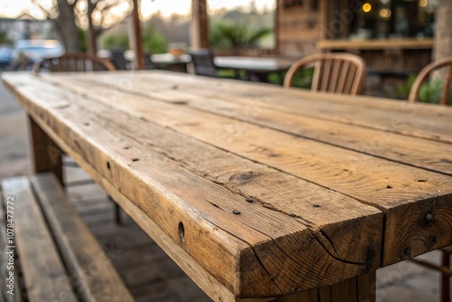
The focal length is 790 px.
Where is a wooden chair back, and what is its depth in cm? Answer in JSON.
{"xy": [332, 72], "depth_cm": 407.9}
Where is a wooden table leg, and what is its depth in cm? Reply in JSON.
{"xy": [45, 152], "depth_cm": 445.7}
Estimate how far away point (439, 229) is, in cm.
277.6
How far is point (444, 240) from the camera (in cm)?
278.3
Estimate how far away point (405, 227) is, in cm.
273.7
